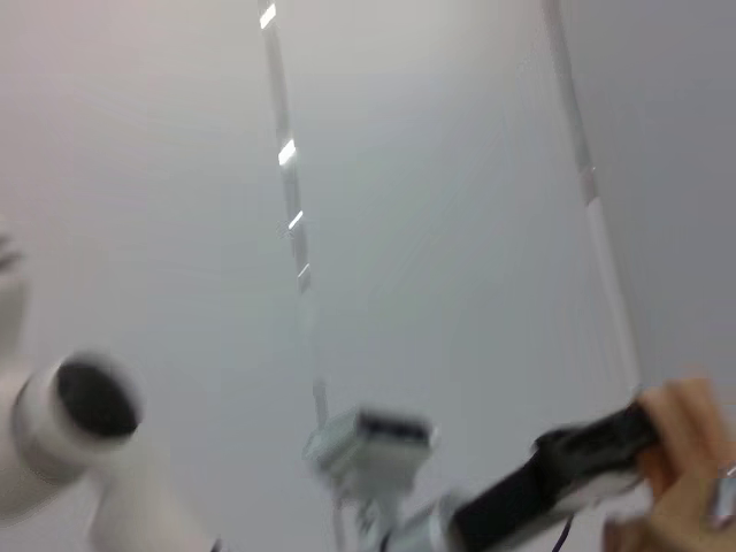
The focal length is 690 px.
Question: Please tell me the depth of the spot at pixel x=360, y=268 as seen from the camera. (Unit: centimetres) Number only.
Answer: 87.6

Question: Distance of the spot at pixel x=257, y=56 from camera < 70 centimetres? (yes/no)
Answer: no

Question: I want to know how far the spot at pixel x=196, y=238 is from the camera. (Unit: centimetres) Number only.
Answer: 85.1

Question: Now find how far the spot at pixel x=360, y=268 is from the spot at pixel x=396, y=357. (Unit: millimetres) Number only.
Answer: 120

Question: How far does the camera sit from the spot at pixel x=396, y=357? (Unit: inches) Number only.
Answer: 33.8

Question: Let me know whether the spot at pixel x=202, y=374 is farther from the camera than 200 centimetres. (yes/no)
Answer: no

